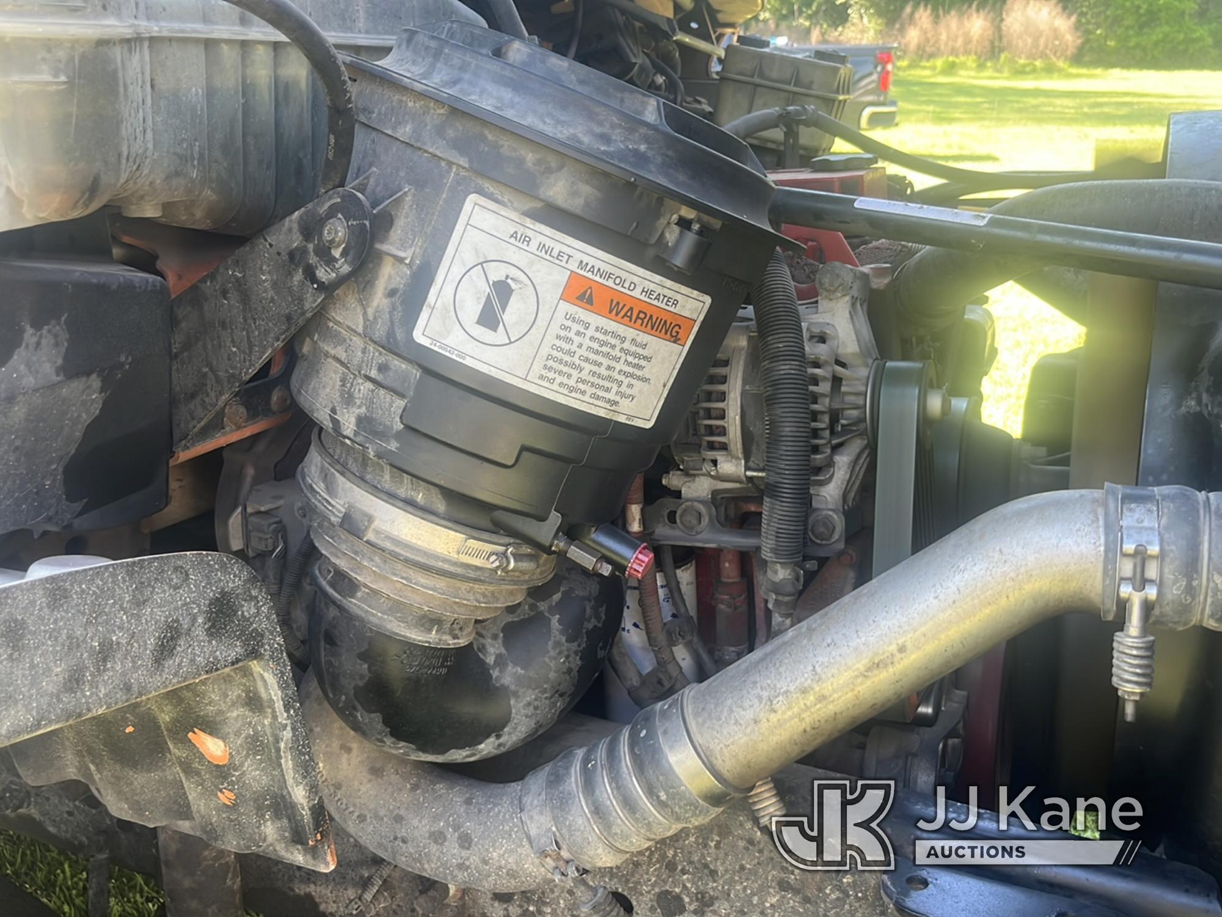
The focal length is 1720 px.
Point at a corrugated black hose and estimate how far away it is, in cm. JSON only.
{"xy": [783, 430], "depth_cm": 132.9}
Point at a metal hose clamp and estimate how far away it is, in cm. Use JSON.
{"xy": [1135, 593], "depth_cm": 109.5}
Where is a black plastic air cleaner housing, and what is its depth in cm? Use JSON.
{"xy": [528, 277], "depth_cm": 113.3}
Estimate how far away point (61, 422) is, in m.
1.17
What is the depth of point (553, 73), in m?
1.16
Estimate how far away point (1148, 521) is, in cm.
110.1
